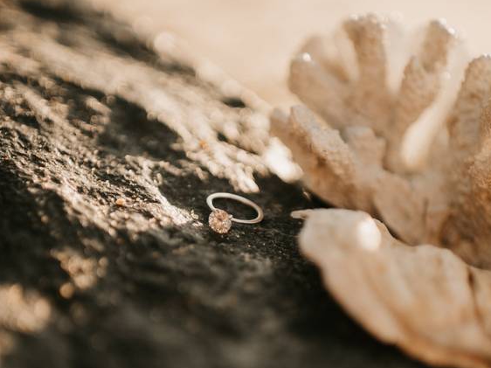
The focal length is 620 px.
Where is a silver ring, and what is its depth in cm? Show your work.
Position in the image: (238, 200)
Edges: (209, 196), (262, 217)
Size in the image = √((262 - 209)² + (217 - 196)²) = 57 px
Actual size ≈ 2.1 cm
Depth = focal length · actual size / size in the image = 620 · 2.1 / 57 = 22.8 cm
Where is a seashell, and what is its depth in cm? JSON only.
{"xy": [461, 311], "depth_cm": 16.4}
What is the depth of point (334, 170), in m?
0.22
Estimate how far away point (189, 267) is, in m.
0.18
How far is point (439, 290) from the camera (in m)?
0.17
